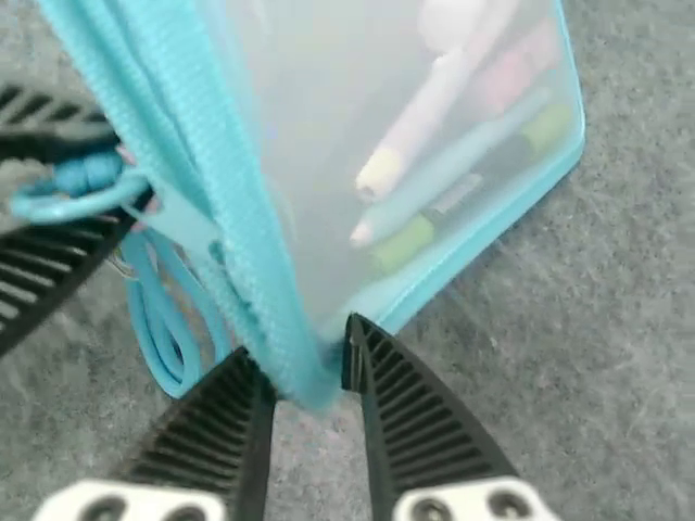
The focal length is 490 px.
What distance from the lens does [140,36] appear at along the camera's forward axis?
0.08 m

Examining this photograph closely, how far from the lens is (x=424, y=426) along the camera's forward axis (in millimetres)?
91

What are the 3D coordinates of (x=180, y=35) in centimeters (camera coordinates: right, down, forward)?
(-2.9, -3.8, 8.2)

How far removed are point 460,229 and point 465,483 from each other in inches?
4.93

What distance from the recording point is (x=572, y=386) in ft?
0.71

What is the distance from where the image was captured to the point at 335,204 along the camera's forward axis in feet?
0.47

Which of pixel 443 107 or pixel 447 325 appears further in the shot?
pixel 447 325

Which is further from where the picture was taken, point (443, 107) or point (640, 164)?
point (640, 164)

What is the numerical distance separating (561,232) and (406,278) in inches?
3.60

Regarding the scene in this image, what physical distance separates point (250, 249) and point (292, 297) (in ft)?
0.05

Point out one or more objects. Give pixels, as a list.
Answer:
- pouch (327, 142)

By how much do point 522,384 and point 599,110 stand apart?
0.13m

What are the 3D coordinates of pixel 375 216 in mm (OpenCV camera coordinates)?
(5, -14, 159)

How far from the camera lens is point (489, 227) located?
0.665 ft

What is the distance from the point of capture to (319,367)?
119 millimetres

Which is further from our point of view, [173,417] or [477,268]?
[477,268]

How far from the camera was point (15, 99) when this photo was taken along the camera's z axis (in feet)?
0.29

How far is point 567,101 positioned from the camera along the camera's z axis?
223 millimetres
